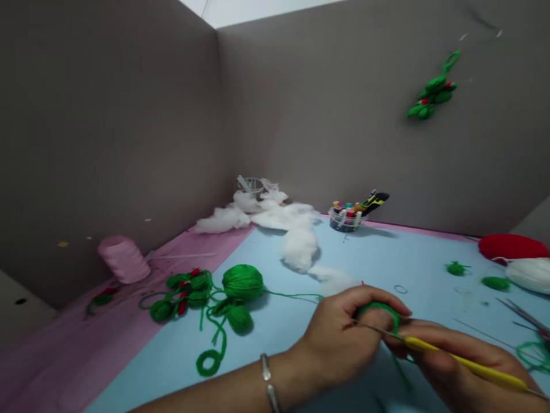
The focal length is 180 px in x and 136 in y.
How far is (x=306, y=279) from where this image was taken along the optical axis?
0.339 metres

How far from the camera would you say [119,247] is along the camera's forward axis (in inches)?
10.64

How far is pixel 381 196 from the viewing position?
0.454 meters

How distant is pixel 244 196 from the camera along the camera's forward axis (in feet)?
1.684

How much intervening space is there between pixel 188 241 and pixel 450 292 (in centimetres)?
53.7

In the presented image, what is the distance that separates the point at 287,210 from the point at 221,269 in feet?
0.871

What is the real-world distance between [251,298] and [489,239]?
572 mm

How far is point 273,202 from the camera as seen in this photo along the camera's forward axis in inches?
21.02

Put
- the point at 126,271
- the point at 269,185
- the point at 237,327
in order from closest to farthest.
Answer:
1. the point at 237,327
2. the point at 126,271
3. the point at 269,185

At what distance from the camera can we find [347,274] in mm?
341

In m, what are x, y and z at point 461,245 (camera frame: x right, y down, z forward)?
(0.468, 0.130, 0.491)

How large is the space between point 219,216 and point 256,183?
22.8 cm

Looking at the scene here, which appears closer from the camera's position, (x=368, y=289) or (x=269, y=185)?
(x=368, y=289)

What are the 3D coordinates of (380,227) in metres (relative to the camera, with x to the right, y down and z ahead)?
(0.311, 0.081, 0.560)

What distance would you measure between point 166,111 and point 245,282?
2.105ft

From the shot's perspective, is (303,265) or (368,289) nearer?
(368,289)

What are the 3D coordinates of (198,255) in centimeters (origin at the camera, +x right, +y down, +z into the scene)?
(-16.9, 14.4, 38.7)

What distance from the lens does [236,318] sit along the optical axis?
0.791 feet

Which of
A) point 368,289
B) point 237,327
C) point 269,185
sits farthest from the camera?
point 269,185

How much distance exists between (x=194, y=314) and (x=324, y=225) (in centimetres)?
40.7

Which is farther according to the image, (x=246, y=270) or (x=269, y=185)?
(x=269, y=185)

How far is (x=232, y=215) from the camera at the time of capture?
18.20 inches

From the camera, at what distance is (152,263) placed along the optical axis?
1.174ft
